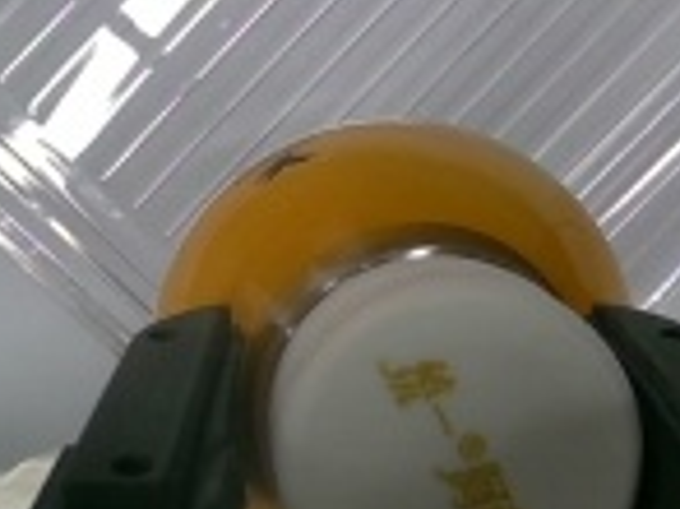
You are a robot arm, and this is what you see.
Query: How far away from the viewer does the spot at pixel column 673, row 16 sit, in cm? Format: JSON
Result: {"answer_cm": 24.8}
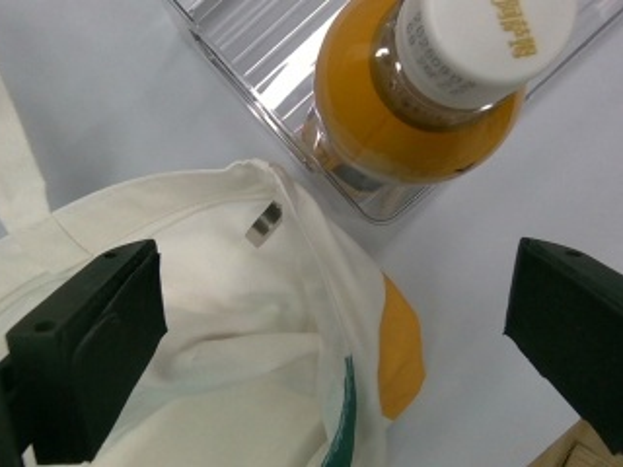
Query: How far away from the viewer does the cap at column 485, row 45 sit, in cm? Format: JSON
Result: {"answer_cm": 7.7}
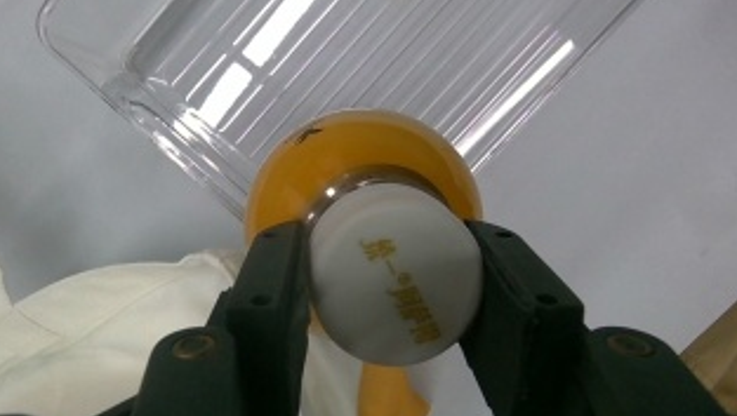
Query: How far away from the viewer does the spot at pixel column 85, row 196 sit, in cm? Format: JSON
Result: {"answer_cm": 25.8}
